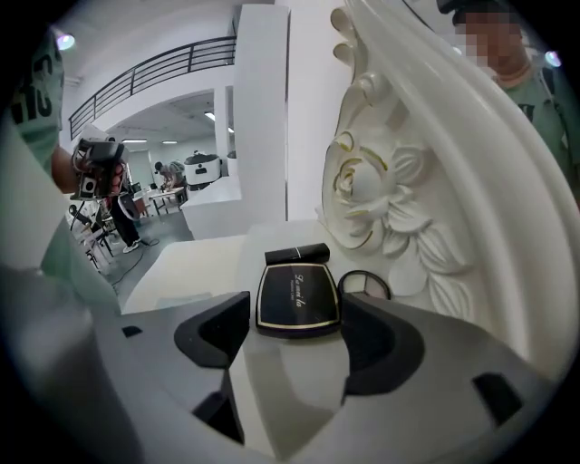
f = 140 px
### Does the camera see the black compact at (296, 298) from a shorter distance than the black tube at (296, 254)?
yes

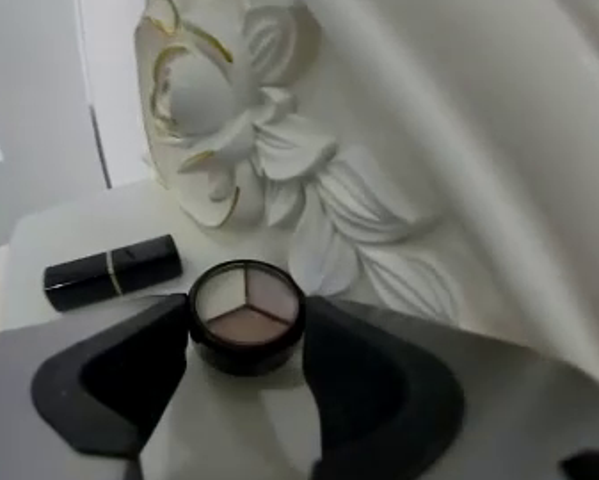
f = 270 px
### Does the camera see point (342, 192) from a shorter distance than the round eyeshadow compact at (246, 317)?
yes

